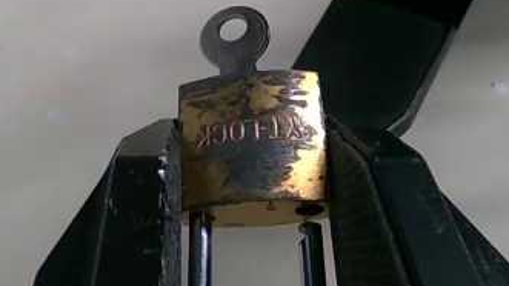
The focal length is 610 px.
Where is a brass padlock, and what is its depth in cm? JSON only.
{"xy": [251, 125], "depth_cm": 9.3}
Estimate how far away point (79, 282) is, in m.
0.064
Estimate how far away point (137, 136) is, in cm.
9.3
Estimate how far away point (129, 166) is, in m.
0.079
